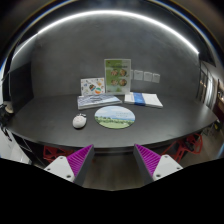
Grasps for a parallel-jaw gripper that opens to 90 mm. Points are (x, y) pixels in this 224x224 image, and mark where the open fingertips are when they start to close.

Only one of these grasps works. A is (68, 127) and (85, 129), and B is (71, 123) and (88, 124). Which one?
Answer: B

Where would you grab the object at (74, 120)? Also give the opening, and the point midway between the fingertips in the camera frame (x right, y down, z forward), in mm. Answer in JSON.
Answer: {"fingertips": [[71, 125], [88, 121]], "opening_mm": 87, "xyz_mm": [-151, 56, 391]}

